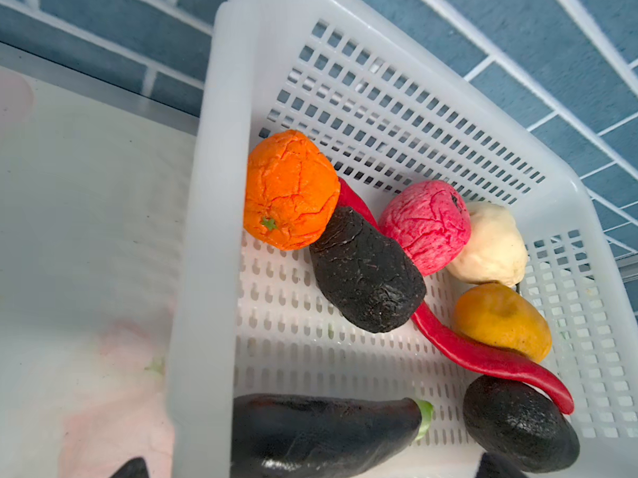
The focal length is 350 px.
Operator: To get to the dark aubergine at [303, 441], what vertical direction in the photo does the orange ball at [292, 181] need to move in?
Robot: Down.
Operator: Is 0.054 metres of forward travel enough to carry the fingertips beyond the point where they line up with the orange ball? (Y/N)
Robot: N.
